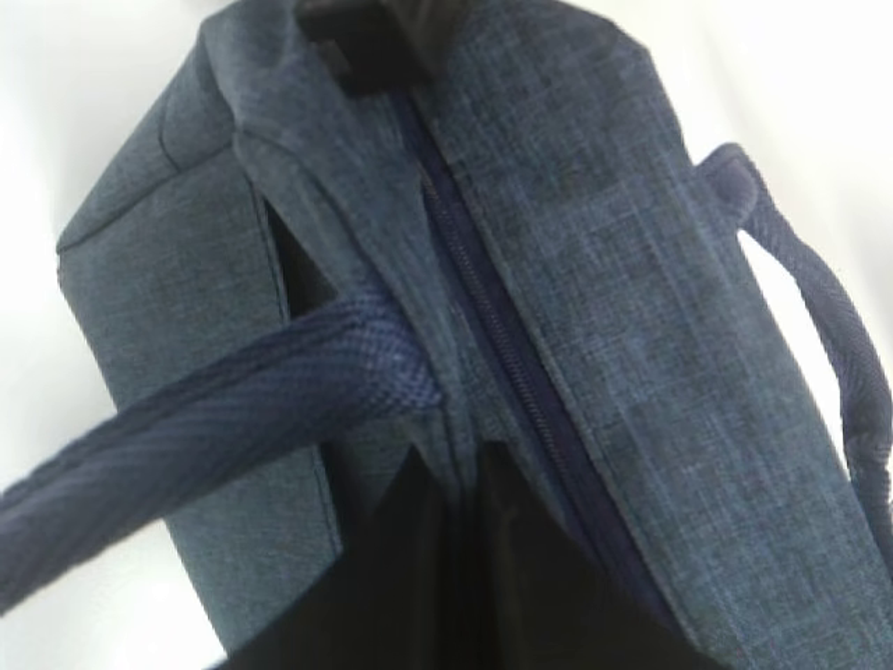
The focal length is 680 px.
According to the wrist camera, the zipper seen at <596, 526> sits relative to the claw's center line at 3 mm down.
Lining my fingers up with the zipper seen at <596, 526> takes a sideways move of 23 mm right.
